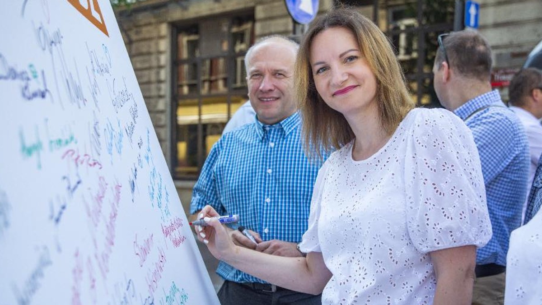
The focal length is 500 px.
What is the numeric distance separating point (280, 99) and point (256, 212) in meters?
0.51

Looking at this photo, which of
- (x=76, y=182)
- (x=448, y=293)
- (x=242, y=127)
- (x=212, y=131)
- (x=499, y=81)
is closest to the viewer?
(x=76, y=182)

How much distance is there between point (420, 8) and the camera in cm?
903

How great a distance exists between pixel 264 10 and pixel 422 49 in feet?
11.7

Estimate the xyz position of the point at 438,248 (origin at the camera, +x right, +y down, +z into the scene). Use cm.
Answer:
(41, 24, 123)

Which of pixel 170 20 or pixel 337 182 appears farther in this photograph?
pixel 170 20

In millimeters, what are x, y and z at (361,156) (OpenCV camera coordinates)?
(274, 13, 1521)

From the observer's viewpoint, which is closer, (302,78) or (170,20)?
(302,78)

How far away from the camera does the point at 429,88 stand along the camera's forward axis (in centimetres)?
906

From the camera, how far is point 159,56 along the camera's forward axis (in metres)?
12.6

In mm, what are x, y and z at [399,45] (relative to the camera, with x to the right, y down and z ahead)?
(2402, -1990, 9336)

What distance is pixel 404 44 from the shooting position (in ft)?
30.3

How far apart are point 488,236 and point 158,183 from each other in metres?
0.87

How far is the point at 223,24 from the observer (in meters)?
11.9

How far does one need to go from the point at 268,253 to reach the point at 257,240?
0.09 meters

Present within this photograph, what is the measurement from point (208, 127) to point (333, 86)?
1092 cm

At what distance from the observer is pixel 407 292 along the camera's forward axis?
1292mm

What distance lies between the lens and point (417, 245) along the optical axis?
1.26 m

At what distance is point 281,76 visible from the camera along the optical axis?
2211mm

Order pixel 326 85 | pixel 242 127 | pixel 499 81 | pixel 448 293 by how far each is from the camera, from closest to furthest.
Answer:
1. pixel 448 293
2. pixel 326 85
3. pixel 242 127
4. pixel 499 81

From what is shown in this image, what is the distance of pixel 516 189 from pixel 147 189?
1.70 m

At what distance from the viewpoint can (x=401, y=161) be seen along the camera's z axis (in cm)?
133
